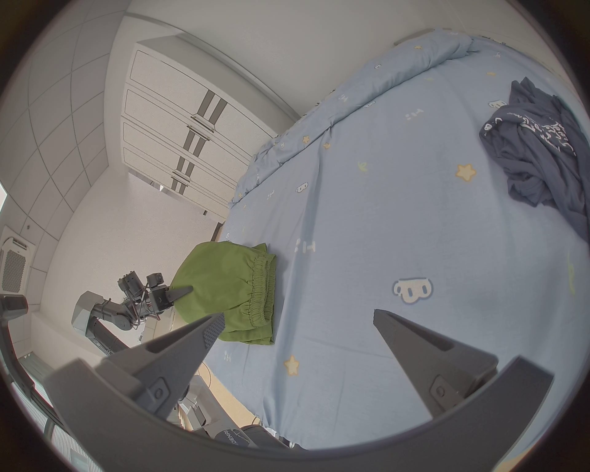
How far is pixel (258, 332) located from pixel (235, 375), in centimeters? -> 18.3 centimeters
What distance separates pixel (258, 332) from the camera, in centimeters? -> 30.5 centimeters
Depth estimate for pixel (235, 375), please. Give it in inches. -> 12.7 inches
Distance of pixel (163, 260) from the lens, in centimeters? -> 260.3 centimeters
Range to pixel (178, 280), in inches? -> 13.2 inches
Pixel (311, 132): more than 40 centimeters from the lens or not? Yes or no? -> Yes
